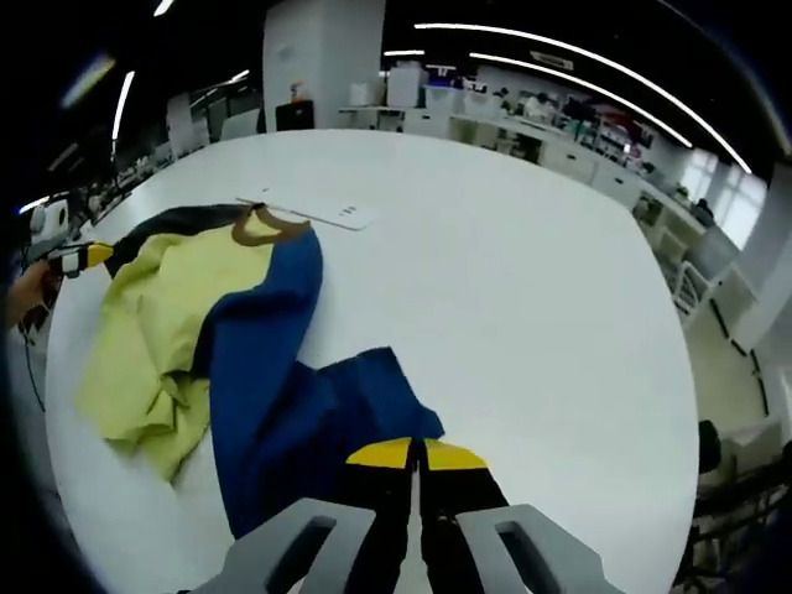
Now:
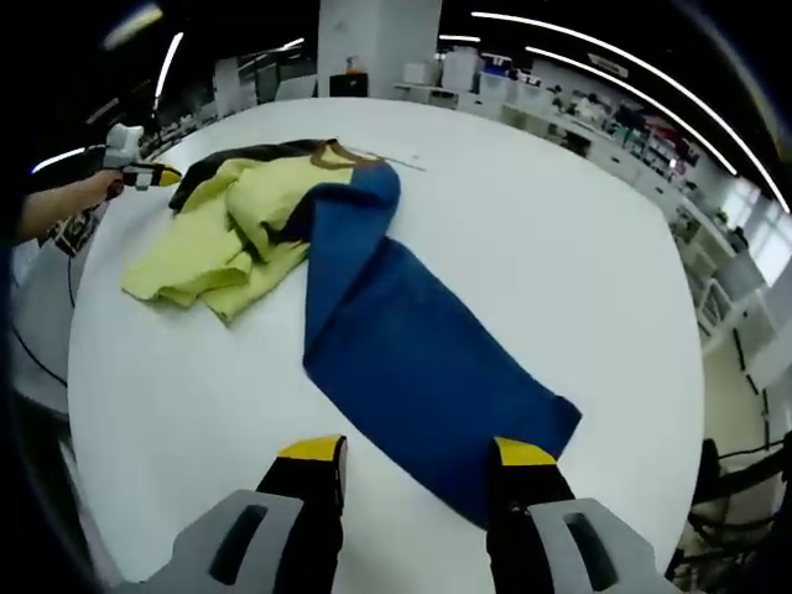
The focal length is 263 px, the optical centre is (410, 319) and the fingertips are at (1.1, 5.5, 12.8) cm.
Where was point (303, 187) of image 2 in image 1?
[205, 306]
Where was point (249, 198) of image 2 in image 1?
[154, 327]
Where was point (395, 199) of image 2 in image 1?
[315, 290]
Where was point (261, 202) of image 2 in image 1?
[163, 338]
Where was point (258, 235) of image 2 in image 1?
[166, 382]
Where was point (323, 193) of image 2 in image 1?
[226, 311]
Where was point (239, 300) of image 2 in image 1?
[171, 455]
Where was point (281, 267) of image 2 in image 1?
[201, 415]
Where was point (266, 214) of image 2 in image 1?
[167, 360]
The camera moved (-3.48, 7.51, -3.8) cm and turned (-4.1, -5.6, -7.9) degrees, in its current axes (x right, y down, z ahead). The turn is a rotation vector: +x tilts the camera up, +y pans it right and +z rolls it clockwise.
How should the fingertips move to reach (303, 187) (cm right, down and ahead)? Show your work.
In image 1: (205, 306)
Lens distortion: too large to triangulate
Depth ≈ 19.0 cm
Right of the camera ≈ -9.1 cm
Down from the camera ≈ -11.2 cm
From the fingertips = (right, down, depth) - fingertips = (-9.1, -11.2, 19.0) - (1.1, 5.5, 12.8) = (-10.2, -16.7, 6.2) cm
If I closed now, would that point be between the fingertips? no
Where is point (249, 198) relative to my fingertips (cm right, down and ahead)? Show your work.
In image 1: (154, 327)
Lens distortion: too large to triangulate
Depth ≈ 18.1 cm
Right of the camera ≈ -14.1 cm
Down from the camera ≈ -10.6 cm
From the fingertips = (right, down, depth) - fingertips = (-14.1, -10.6, 18.1) - (1.1, 5.5, 12.8) = (-15.2, -16.1, 5.3) cm
If I closed now, would that point be between the fingertips? no
